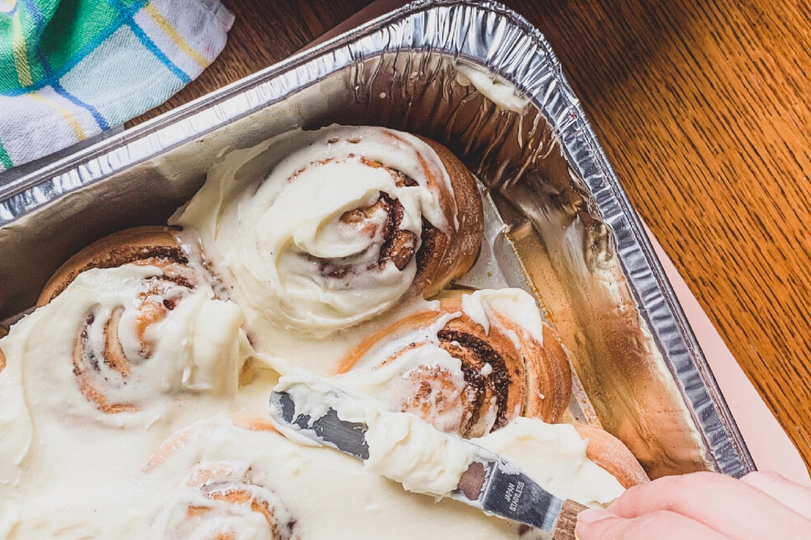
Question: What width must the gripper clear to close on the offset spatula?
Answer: My estimate is 0.8 in.

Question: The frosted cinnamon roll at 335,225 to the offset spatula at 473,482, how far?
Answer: I get 3.8 in.

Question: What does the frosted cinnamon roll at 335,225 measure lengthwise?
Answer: It's about 4.1 in long.

